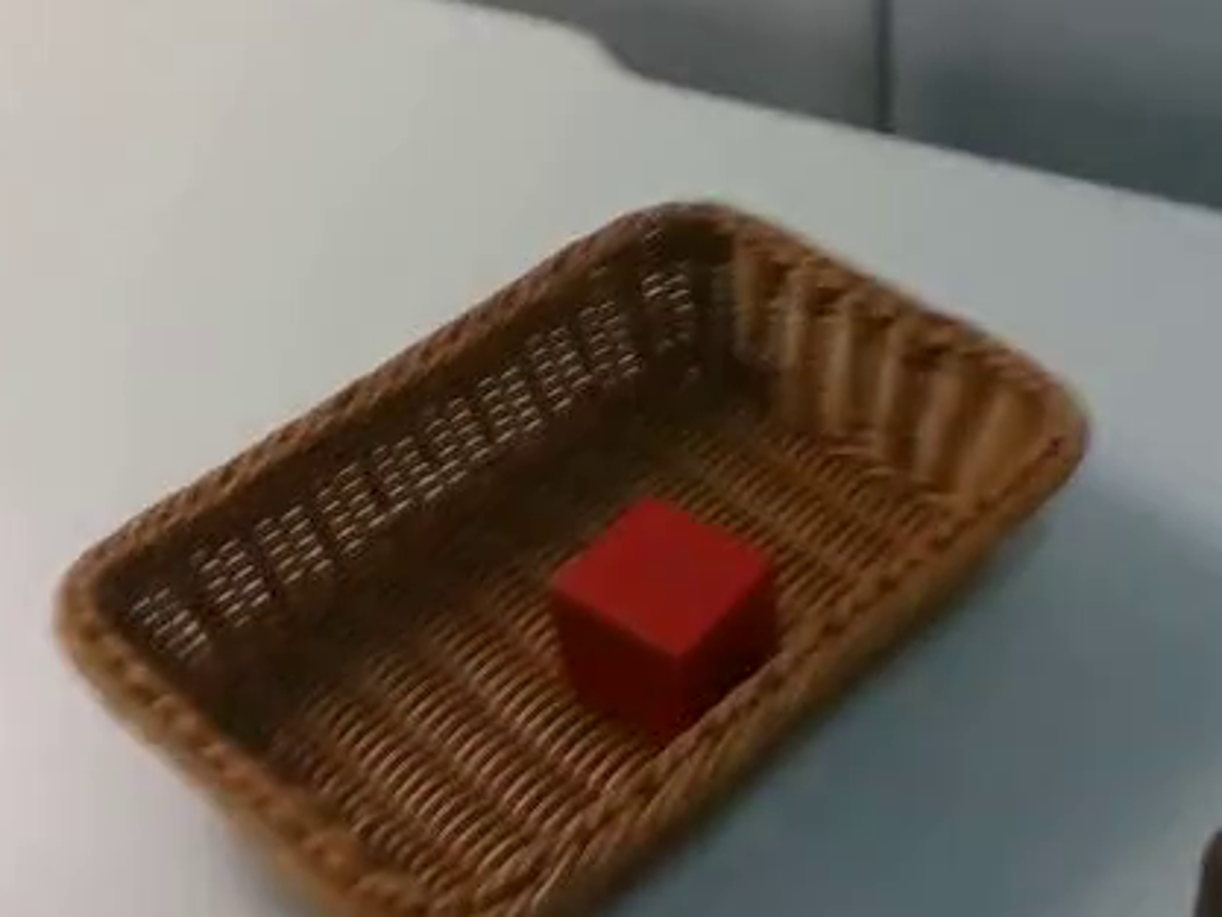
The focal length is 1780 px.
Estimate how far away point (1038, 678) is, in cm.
57.1
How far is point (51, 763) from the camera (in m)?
0.568
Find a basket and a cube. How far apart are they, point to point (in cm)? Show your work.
Basket: pixel (382, 449), depth ≈ 60.1 cm
Cube: pixel (660, 610), depth ≈ 51.7 cm
Offset in the image plane ≈ 10.4 cm
Depth offset = 60.1 - 51.7 = 8.4 cm
Total distance = √(offset in the image plane² + depth offset²) = √(10.4² + 8.4²) = 13.4 cm
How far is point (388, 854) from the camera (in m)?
0.522
